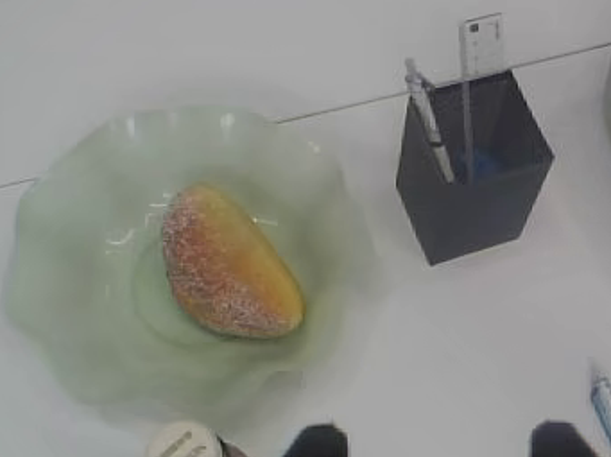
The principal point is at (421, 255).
### Find the bread in the camera frame (x right, y down, z forward) and report its coordinates in millimeters.
(-118, 18, 541)

